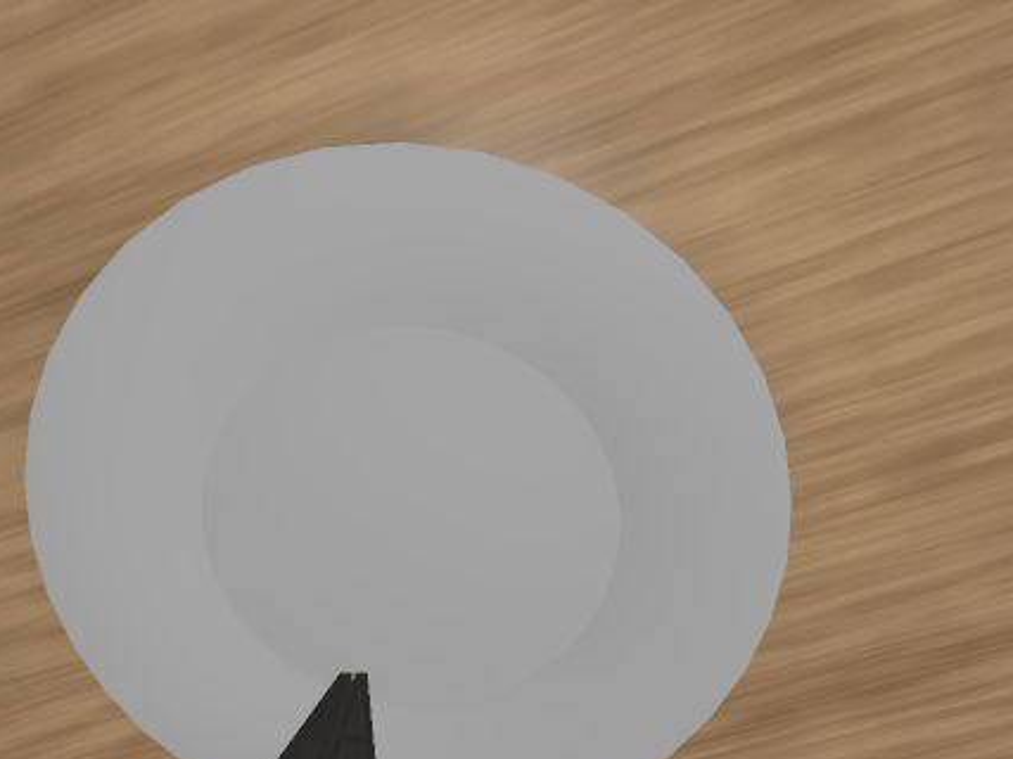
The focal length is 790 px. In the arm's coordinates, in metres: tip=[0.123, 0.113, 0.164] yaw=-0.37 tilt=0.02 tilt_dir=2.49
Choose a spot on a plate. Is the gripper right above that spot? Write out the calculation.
Plate: pixel (411, 482)
Where the gripper would land: (411, 501)
Error right in the picture ≈ 0.001 m
Error up in the picture ≈ 0.007 m
Picture right, in the arm's axes = (cos(yaw), sin(yaw)) = (cos(-0.37), sin(-0.37)) = (0.932, -0.362)
Picture up, in the arm's axes = (-sin(yaw), cos(yaw)) = (0.362, 0.932)
Move = error right × picture right + error up × picture up = 0.001 × (0.932, -0.362) + 0.007 × (0.362, 0.932) = (0.003, 0.006) m
Goal = tip + move = (0.123, 0.113) + (0.003, 0.006) = (0.126, 0.119) m
Length of the move = √(0.003² + 0.006²) = 0.007 m
Lined up (within 0.02 m)? 0.007 < 0.02, so yes
